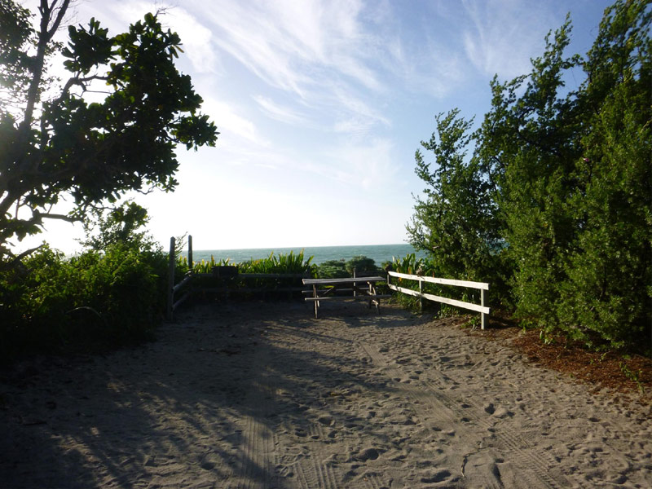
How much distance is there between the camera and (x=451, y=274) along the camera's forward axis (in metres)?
9.70

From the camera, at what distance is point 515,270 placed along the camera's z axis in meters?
7.51

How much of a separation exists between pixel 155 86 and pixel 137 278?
3.60 metres

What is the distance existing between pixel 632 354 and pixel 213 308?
980 cm

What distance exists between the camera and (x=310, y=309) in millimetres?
11977

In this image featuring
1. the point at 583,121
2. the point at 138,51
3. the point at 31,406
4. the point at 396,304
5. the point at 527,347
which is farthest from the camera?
the point at 396,304

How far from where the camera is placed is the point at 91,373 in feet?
18.1

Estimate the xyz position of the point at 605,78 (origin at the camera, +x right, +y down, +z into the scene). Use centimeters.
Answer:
(606, -359, 863)

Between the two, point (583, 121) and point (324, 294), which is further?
point (324, 294)

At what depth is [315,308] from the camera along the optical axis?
10.6 meters

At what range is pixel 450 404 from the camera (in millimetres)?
4477

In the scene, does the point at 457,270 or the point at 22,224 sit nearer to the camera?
the point at 22,224

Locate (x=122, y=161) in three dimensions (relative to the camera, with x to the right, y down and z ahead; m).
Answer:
(-2.63, -1.07, 5.15)

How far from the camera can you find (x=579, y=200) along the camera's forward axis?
5789 mm

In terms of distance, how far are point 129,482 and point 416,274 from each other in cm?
920

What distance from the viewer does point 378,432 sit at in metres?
3.77

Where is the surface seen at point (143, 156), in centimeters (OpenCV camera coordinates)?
(-236, -114, 515)

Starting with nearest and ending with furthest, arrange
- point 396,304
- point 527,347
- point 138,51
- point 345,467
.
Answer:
point 345,467
point 138,51
point 527,347
point 396,304

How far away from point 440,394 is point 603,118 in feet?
15.8

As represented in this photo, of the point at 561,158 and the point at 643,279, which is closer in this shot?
the point at 643,279

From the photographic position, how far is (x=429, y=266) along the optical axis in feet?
38.9

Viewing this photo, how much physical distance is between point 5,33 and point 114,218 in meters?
2.71

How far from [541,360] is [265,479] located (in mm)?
4780
